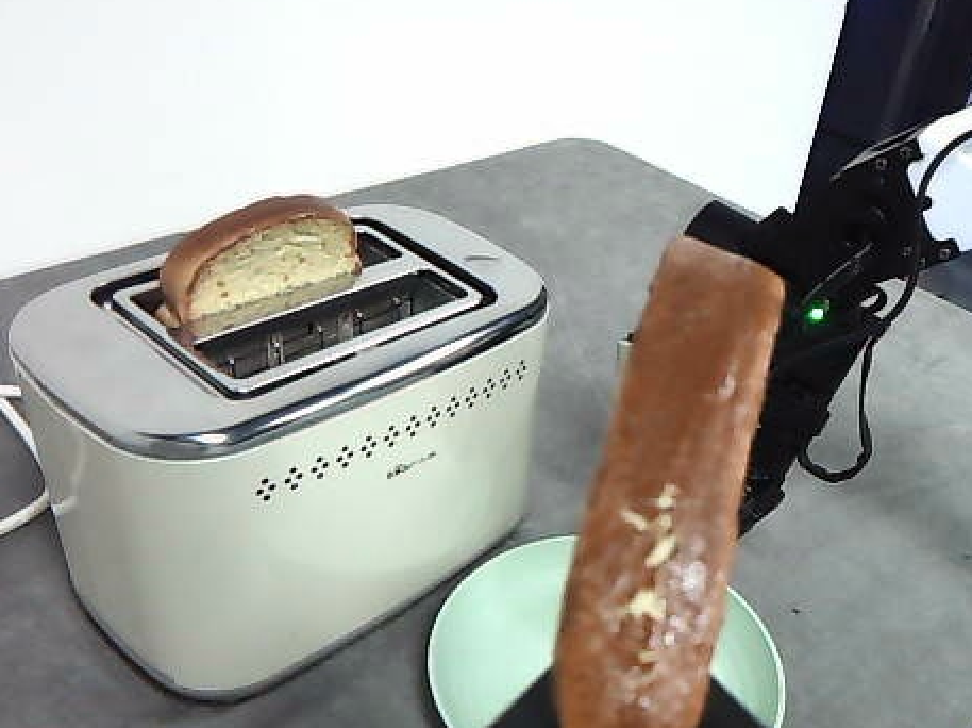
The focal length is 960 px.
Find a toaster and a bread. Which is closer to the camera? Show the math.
Toaster: at (271, 482), depth ≈ 42.1 cm
Bread: at (656, 586), depth ≈ 9.4 cm
Compare the depths: 9.4 < 42.1
Answer: bread
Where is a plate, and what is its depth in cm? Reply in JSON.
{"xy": [486, 646], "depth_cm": 55.1}
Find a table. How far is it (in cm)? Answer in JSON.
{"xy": [949, 458], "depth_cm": 79.1}
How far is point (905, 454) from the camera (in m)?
0.787
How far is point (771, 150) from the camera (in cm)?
174.4
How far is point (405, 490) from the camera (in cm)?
49.7
